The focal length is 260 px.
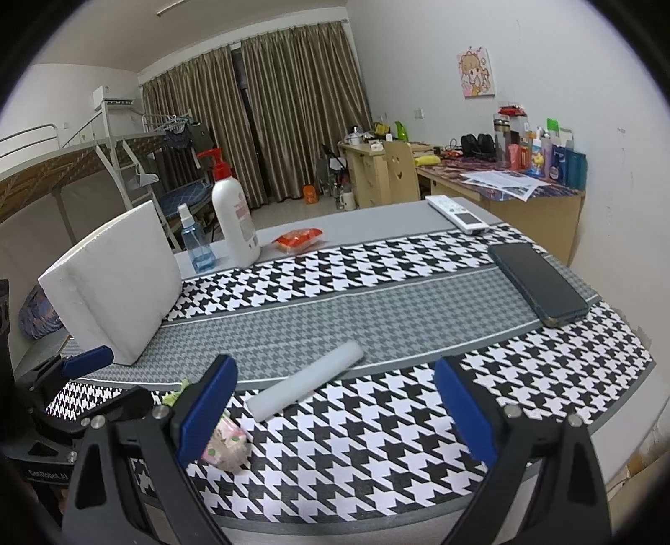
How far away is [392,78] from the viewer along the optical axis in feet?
6.386

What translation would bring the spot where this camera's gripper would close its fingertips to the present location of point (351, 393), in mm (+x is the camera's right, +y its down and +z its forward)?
(11, 48, 61)

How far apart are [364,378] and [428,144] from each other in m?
2.160

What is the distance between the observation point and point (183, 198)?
2.846m

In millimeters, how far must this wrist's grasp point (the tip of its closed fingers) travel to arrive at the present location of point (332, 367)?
79

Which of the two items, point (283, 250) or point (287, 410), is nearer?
point (287, 410)

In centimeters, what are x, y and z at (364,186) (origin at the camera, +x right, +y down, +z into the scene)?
(30.2, -102.3, 250.8)

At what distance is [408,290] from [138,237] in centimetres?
35.7

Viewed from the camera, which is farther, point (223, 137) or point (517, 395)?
point (223, 137)

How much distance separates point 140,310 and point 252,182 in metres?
3.693

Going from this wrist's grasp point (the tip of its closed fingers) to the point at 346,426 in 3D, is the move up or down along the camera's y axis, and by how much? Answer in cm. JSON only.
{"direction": "down", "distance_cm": 6.6}

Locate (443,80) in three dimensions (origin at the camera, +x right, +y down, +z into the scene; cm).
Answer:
(73.0, -138.3, 120.5)

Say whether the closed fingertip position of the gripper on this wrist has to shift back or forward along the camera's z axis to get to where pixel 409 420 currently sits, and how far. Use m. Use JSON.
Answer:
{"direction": "forward", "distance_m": 0.031}

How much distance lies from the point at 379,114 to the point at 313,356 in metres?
3.427

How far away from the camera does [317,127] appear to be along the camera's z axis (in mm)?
3177

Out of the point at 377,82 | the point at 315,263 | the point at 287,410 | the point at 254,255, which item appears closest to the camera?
the point at 287,410

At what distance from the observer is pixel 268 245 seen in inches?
18.04

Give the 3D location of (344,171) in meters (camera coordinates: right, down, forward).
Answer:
(0.116, -1.385, 2.903)

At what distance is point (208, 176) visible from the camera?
320.2cm

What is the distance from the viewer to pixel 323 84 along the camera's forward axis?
2.810 metres

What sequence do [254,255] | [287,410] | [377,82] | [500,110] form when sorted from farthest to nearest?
[377,82]
[500,110]
[254,255]
[287,410]

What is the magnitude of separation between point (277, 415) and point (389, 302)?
163 millimetres

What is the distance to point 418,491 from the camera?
116 millimetres

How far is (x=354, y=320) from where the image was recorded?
0.260 m

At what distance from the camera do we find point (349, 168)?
2775mm

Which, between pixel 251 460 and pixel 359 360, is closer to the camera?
pixel 251 460

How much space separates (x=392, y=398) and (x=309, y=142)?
12.442ft
